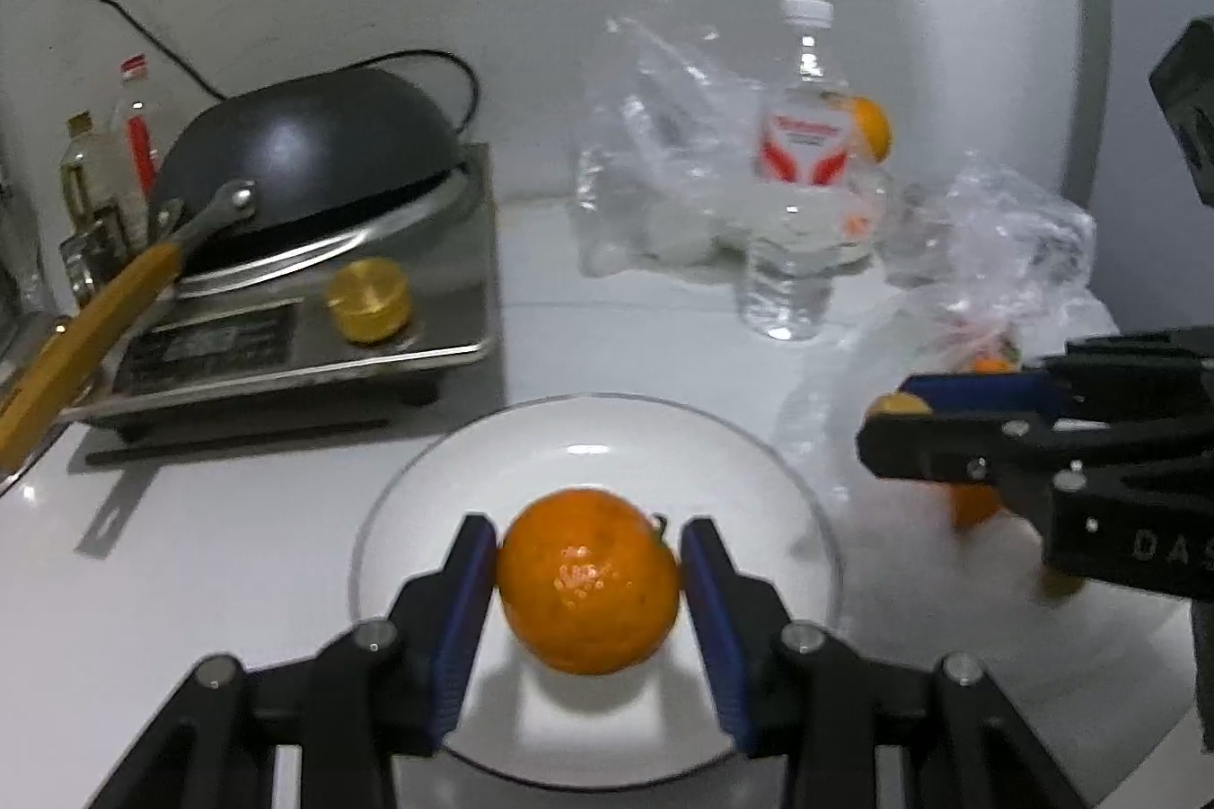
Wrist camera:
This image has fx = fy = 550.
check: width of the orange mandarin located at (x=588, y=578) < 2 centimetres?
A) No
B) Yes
A) No
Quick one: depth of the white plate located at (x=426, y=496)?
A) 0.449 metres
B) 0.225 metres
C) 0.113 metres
B) 0.225 metres
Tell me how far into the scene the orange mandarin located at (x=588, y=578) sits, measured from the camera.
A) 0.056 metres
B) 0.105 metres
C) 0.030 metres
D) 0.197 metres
B) 0.105 metres
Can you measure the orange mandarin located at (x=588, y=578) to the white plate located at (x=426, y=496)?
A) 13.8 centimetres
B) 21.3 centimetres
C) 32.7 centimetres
A) 13.8 centimetres
